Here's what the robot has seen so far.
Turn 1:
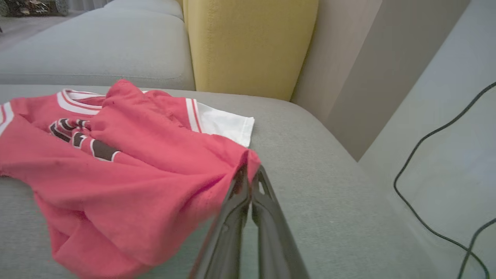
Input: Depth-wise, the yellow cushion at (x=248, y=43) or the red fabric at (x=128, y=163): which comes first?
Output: red fabric
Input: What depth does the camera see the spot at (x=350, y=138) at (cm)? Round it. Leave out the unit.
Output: 62
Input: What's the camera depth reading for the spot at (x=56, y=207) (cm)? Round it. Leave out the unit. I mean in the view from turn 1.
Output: 15
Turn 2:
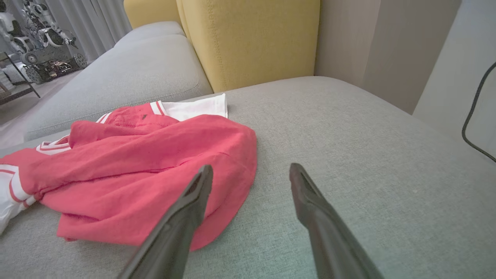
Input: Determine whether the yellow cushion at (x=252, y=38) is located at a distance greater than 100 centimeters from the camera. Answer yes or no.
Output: no
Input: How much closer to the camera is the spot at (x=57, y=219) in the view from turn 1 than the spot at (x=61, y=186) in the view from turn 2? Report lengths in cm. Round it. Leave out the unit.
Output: 4
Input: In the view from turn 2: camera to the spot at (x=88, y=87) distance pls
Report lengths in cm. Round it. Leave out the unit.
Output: 59
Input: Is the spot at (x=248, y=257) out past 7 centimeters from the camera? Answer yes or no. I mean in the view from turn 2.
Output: yes
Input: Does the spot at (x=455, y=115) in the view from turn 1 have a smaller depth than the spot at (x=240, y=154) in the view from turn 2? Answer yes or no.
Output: no
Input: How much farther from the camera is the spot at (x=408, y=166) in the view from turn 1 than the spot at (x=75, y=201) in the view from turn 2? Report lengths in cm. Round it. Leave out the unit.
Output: 36
